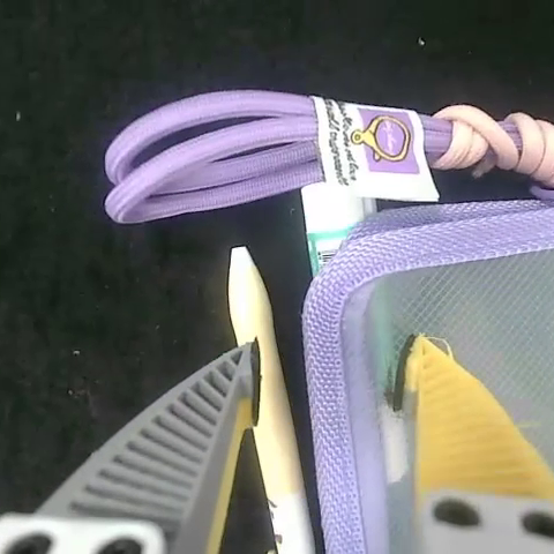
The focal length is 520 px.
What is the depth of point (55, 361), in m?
0.143
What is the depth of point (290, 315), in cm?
14.8
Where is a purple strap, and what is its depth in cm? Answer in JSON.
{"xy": [255, 158], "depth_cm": 13.3}
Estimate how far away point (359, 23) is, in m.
0.145
